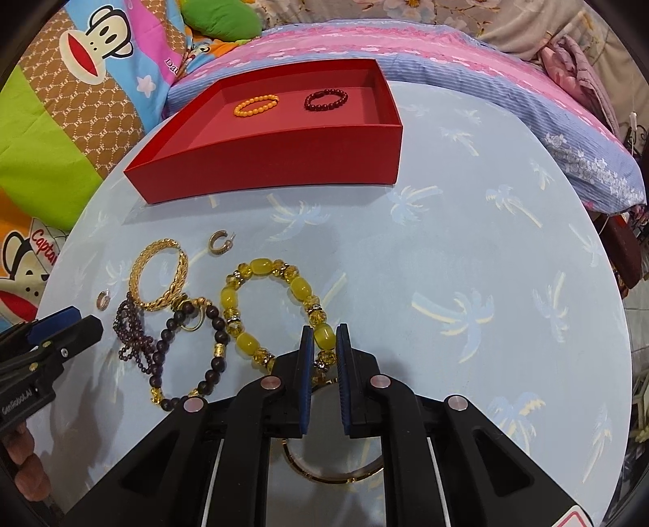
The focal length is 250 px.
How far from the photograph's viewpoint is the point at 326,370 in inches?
4.68

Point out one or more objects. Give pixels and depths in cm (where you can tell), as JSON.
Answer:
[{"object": "orange bead bracelet", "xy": [256, 104]}, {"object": "gold chain bangle", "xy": [160, 276]}, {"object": "thin gold bangle", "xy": [337, 478]}, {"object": "dark red bead bracelet", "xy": [327, 99]}, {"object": "yellow bead bracelet", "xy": [260, 268]}, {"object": "red tray", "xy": [284, 162], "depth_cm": 16.4}]

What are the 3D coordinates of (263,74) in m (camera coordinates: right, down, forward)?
(-0.093, -0.295, 0.279)

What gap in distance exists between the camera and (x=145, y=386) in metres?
0.121

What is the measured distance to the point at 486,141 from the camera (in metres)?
0.206

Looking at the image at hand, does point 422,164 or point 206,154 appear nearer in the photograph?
point 206,154

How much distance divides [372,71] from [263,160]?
0.253 m

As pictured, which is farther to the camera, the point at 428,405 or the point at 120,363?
the point at 120,363

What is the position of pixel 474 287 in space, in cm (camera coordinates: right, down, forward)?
(8.9, 0.9, 13.2)

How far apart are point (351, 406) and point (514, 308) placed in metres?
0.121

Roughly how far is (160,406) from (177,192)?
0.178 m

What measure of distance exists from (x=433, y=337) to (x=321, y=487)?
0.097m

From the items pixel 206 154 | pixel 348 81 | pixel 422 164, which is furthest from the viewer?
pixel 348 81

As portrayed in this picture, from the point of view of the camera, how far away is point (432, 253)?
14.6 cm

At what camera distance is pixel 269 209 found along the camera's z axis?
17.9cm

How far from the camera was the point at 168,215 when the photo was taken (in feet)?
0.641

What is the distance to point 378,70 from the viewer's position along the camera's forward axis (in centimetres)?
22.3

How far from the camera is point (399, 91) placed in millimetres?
280
